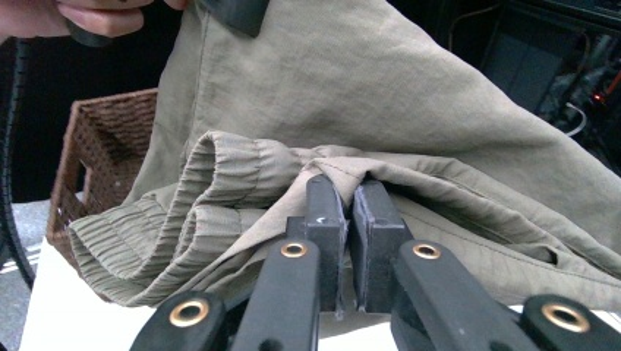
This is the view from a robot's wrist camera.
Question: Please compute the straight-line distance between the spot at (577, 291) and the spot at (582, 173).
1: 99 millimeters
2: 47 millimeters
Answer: 2

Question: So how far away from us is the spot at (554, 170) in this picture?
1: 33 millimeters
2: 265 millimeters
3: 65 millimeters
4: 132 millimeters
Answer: 4

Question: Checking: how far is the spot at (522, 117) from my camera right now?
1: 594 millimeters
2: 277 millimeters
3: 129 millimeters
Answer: 3

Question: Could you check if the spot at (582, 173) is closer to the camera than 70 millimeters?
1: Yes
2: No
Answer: 2

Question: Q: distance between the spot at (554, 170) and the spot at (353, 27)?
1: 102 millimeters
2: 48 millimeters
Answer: 1

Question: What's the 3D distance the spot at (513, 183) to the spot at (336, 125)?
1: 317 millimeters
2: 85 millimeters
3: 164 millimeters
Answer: 2

